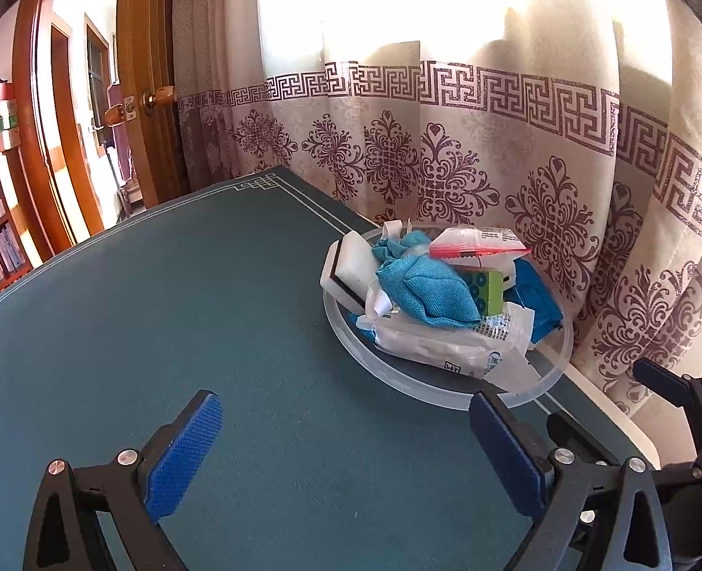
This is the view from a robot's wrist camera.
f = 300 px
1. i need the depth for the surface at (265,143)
75cm from the camera.
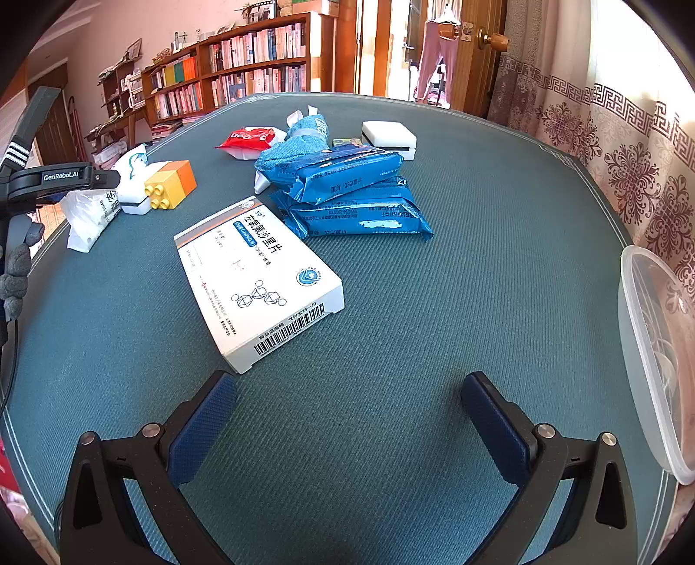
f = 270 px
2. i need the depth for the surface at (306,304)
11cm from the camera.
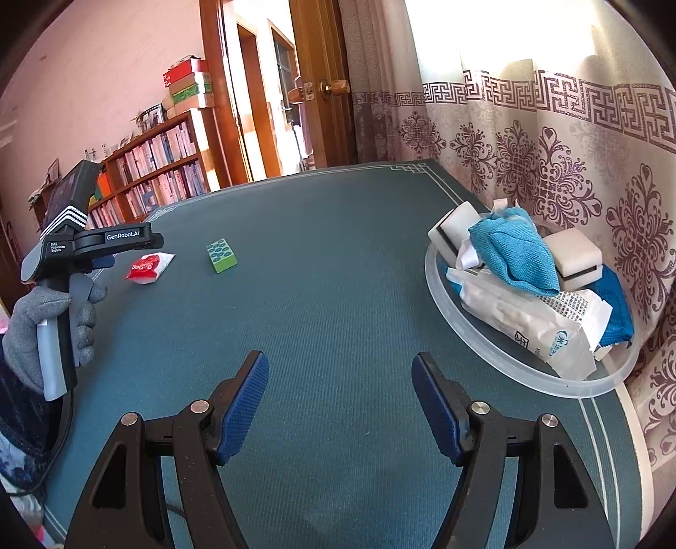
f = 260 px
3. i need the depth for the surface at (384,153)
89cm from the camera.
